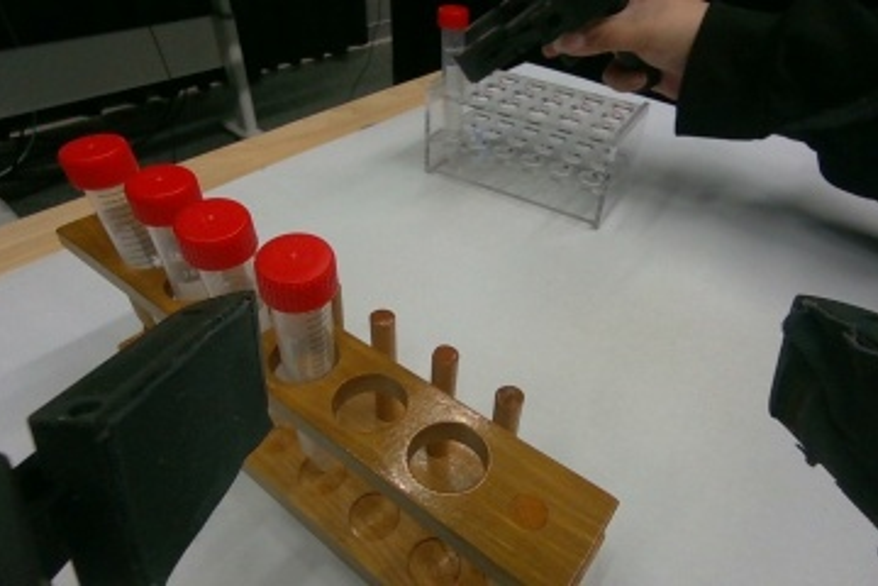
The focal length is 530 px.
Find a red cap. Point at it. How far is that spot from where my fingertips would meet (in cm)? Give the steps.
Where the fingertips would meet: pixel (513, 328), depth ≈ 11.4 cm
Red cap: pixel (215, 233), depth ≈ 14.6 cm
Ahead = object depth - fingertip depth = 14.6 - 11.4 = 3.2 cm
Right of the fingertips ≈ -7.9 cm
Down from the fingertips ≈ -2.4 cm
Straight-line distance = sqrt(ahead^2 + right^2 + down^2) = sqrt(3.2^2 + (-7.9)^2 + (-2.4)^2) = 8.9 cm
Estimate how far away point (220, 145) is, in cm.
176.9
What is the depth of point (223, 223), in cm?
14.9
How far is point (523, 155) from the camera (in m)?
0.400
